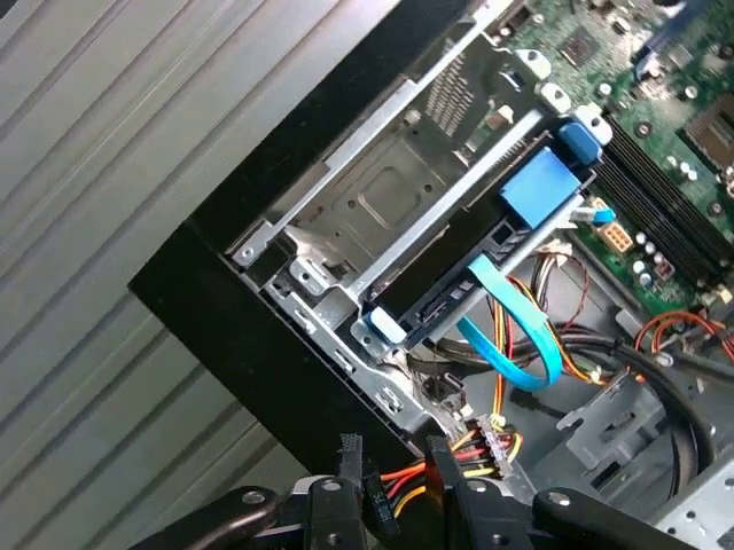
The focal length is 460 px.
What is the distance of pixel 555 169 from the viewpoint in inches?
7.00

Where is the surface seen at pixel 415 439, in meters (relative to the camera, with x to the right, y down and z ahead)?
(0.019, 0.061, 0.176)

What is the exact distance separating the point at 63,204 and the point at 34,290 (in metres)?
0.07

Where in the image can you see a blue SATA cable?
(551, 358)

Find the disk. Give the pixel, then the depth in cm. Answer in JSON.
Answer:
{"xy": [450, 295], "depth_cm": 18.8}

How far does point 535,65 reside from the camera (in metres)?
0.17

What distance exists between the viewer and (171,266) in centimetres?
17.0

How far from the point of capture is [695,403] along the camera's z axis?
26.5 centimetres

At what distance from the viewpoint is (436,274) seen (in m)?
0.19

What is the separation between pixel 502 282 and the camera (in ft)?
0.57

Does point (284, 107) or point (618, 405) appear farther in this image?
point (284, 107)

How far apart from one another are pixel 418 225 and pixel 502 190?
36 mm

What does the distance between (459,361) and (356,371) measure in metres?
0.11

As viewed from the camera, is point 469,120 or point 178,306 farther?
point 469,120

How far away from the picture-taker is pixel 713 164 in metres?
0.31

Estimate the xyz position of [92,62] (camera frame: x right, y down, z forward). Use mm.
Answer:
(-208, -166, 339)

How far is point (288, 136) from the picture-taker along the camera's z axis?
0.540 feet

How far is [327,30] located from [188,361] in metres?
0.27
